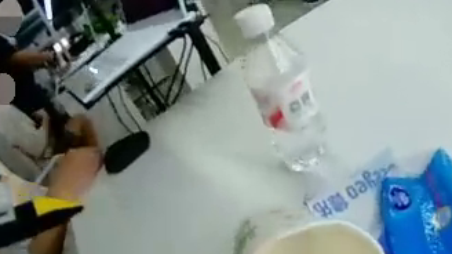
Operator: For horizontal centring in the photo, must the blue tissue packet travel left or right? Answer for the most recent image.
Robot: left
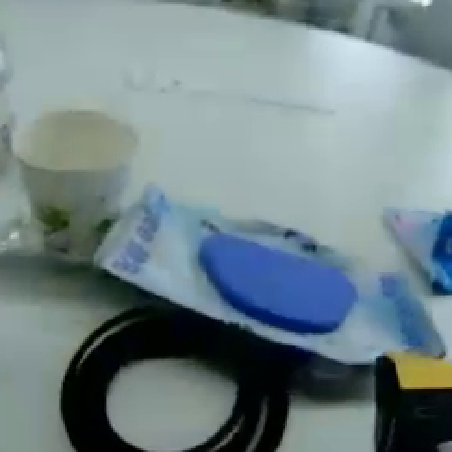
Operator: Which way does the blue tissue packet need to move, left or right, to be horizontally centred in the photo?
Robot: right
